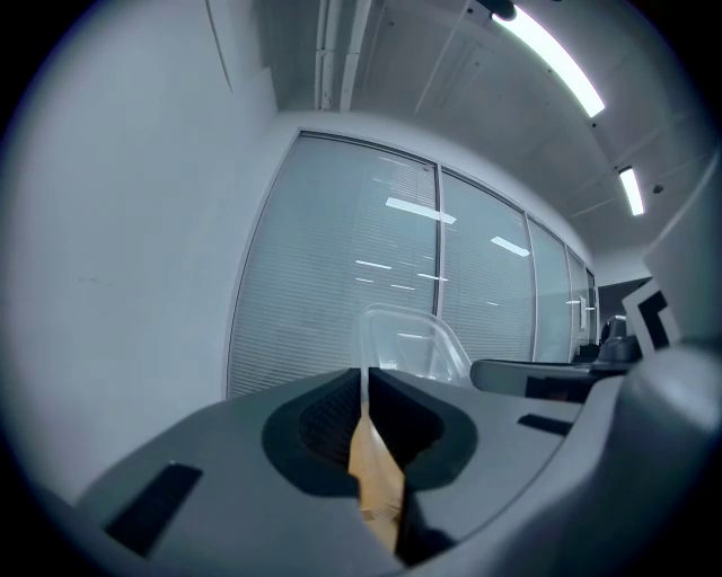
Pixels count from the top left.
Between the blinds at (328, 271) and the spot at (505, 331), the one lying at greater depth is the spot at (505, 331).
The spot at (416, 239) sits 0.94 meters from the camera.
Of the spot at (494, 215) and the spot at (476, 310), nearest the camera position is the spot at (476, 310).
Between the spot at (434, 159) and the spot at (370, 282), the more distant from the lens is the spot at (434, 159).
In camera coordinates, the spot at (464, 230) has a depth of 1.02 meters.
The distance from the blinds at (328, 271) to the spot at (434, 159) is 1.14 meters.
